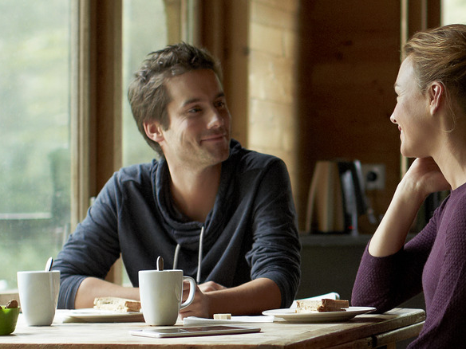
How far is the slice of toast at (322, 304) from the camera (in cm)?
494.9
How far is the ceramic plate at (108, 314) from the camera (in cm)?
500.5
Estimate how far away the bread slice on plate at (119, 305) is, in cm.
508.5
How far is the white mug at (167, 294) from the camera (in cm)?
487.4
